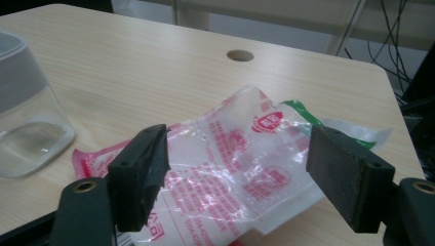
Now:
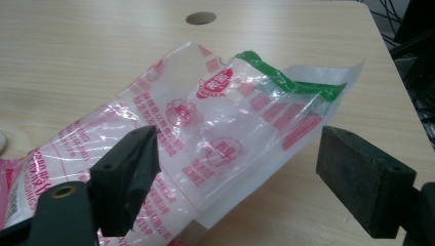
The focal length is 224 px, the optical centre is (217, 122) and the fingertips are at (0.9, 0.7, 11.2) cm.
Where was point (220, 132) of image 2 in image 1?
[272, 162]
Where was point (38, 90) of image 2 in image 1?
[98, 95]
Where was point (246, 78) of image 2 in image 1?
[293, 122]
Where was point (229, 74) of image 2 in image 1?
[280, 116]
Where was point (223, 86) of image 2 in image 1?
[275, 125]
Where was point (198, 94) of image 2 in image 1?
[253, 128]
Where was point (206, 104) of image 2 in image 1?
[260, 137]
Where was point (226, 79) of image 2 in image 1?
[277, 120]
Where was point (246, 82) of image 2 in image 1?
[293, 125]
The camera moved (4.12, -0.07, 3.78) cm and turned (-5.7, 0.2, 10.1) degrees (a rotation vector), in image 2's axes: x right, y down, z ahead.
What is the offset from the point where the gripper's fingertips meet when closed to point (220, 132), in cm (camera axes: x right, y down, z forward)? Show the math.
Match in image 1: (272, 162)
Lens distortion: small
With the camera's turn undone = (272, 162) rotated by (5.7, -0.2, -10.1) degrees = (275, 129)
Parallax in x = 275 - 220 = 55 px
Pixels from centre = 275 - 217 = 58 px
Depth = (focal length * move right - pixels from centre * move ahead) / parallax = (224 * 4.12 - 58 * 3.78) / 55 = (922.88 - 219.24) / 55 = 703.64 / 55 = 12.8 cm
Right of the camera = (x - centre x) * depth / focal length = (220 - 217) * 12.8 / 224 = 0.2 cm
Down from the camera = (y - centre y) * depth / focal length = (132 - 122) * 12.8 / 224 = 0.6 cm
Offset = (right, down, depth) - fingertips = (0.2, 0.6, 12.8) - (0.9, 0.7, 11.2) = (-0.7, -0.1, 1.6) cm
Between the fingers? no
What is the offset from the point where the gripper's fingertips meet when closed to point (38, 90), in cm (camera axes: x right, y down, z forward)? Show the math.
Match in image 1: (98, 95)
Lens distortion: small
With the camera's turn undone = (98, 95) rotated by (5.7, -0.2, -10.1) degrees = (91, 94)
Parallax in x = 91 - 38 = 53 px
Pixels from centre = 91 - 217 = -126 px
Depth = (focal length * move right - pixels from centre * move ahead) / parallax = (224 * 4.12 - (-126) * 3.78) / 53 = (922.88 - (-476.28)) / 53 = 1399.16 / 53 = 26.4 cm
Right of the camera ~ -21.3 cm
Down from the camera ~ -3.8 cm
Offset = (right, down, depth) - fingertips = (-21.3, -3.8, 26.4) - (0.9, 0.7, 11.2) = (-22.2, -4.5, 15.2) cm
Between the fingers? no
